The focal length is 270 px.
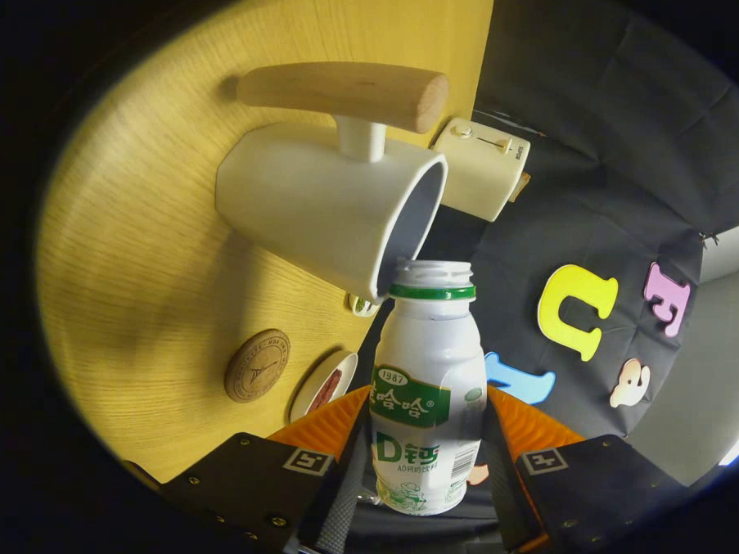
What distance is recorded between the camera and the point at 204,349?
7.60 inches

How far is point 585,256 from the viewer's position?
0.631 metres

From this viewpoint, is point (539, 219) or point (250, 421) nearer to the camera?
point (250, 421)

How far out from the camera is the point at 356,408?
0.386ft

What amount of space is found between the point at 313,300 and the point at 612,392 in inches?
38.25

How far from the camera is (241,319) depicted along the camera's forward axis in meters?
0.230

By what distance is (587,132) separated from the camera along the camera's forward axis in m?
0.549

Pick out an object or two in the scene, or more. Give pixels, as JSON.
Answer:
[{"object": "wooden handle", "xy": [337, 90]}, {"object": "small white dish", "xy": [323, 385]}, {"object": "pale wooden tabletop", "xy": [146, 249]}, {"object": "green neck ring", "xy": [433, 292]}]

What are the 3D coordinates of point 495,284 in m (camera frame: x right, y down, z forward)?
(0.350, 0.023, 0.690)

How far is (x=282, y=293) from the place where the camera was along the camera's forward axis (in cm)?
27.9

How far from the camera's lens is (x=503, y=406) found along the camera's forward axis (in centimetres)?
10.1

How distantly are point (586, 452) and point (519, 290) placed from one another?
71.7 cm

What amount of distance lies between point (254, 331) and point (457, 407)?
0.730 feet

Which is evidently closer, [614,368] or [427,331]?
[427,331]

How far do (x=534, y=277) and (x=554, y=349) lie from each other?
26.2 centimetres

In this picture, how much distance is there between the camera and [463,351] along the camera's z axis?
0.099m

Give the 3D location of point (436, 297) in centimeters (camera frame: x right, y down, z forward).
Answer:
(2.6, 0.9, 10.1)

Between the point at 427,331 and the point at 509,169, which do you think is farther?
the point at 509,169
